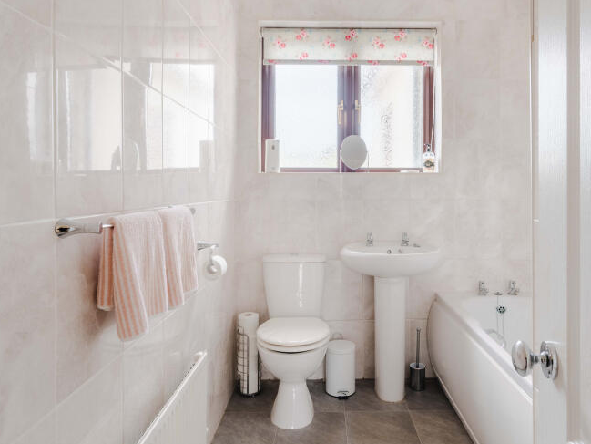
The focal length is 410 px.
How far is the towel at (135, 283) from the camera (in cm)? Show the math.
Endpoints: (131, 213), (142, 335)
True size ≈ 28.0 cm
Size in pixels = √((142 - 131)² + (335 - 213)²) = 122 px
Distance from the camera = focal length × true size / size in pixels = 410 × 28.0 / 122 = 94.1 cm
